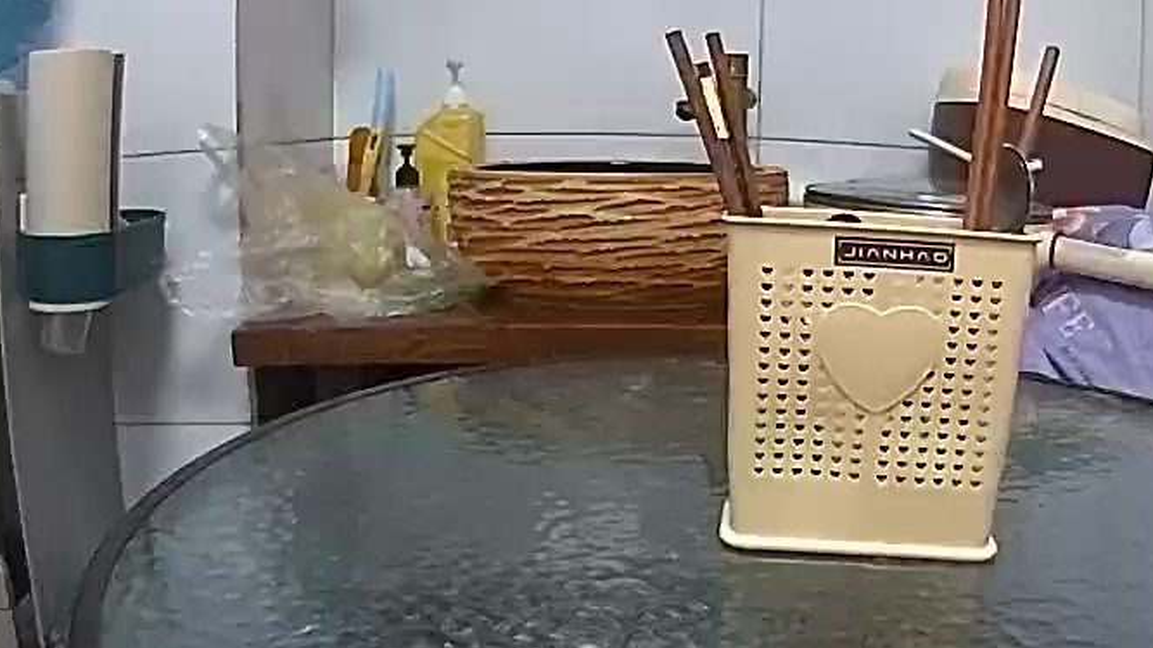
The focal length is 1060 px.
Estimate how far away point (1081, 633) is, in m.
0.419
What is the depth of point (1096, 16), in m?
1.351
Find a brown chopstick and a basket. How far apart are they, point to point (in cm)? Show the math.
Brown chopstick: at (725, 168), depth ≈ 49.0 cm
Basket: at (868, 325), depth ≈ 45.1 cm
Offset across the image ≈ 10.0 cm
Depth offset = 49.0 - 45.1 = 3.9 cm
Distance = sqrt(offset across the image^2 + depth offset^2) = sqrt(10.0^2 + 3.9^2) = 10.7 cm
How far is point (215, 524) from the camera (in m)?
0.516
